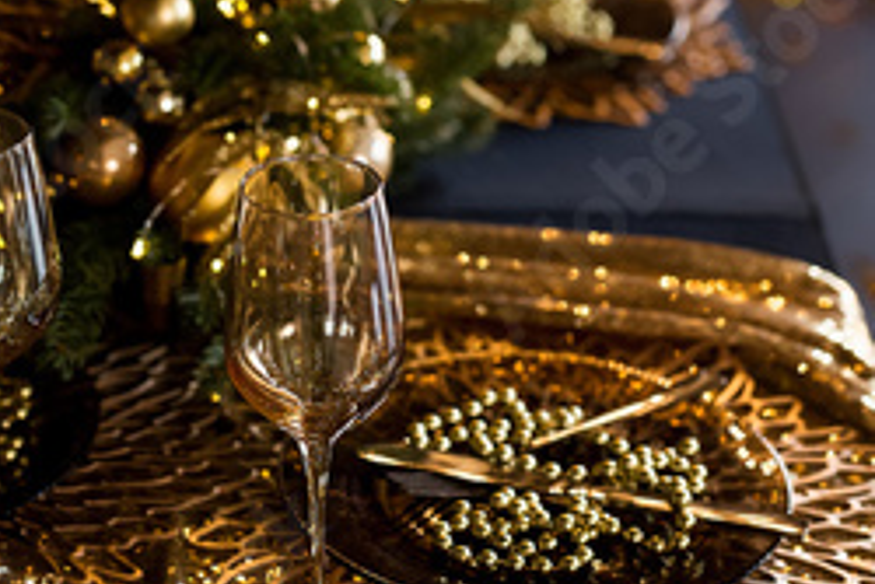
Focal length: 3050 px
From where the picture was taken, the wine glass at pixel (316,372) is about 4 ft away.
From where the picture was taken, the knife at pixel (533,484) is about 5 ft away.
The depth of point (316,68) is 5 ft.
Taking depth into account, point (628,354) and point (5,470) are 1 ft apart.
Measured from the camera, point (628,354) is 5 ft away.
